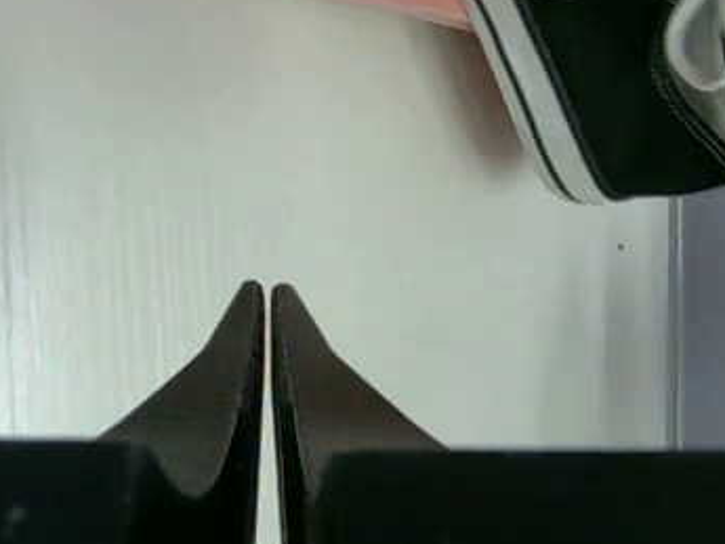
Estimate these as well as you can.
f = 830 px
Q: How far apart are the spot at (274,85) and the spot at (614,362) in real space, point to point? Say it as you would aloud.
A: Two hundred ninety-one millimetres.
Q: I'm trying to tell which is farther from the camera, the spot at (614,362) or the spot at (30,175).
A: The spot at (614,362).
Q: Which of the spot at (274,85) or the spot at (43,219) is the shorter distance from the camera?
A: The spot at (43,219).
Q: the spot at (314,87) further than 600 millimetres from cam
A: No.
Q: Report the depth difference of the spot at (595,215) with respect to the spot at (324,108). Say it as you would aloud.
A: One hundred fifty-five millimetres.
